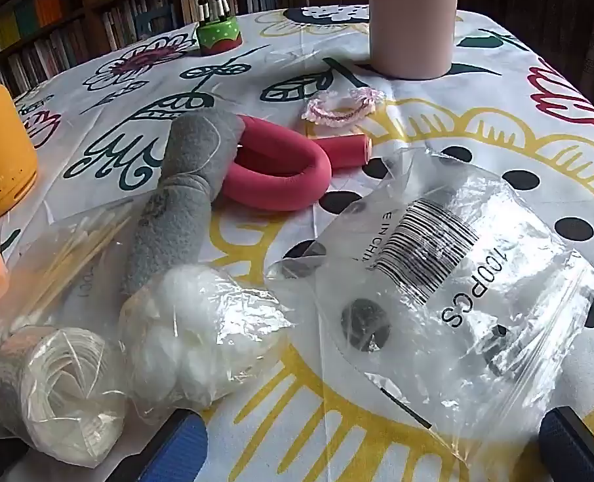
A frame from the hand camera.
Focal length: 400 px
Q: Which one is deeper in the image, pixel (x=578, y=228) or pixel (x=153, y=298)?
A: Out of pixel (x=153, y=298) and pixel (x=578, y=228), the one further from the camera is pixel (x=578, y=228).
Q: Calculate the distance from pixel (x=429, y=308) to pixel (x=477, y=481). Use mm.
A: From pixel (x=429, y=308) to pixel (x=477, y=481) it is 52 millimetres.
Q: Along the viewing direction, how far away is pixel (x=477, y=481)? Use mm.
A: Pixel (x=477, y=481) lies at roughly 85 millimetres from the camera.
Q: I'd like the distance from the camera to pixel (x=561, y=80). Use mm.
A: From the viewpoint of this photo, pixel (x=561, y=80) is 261 millimetres away.
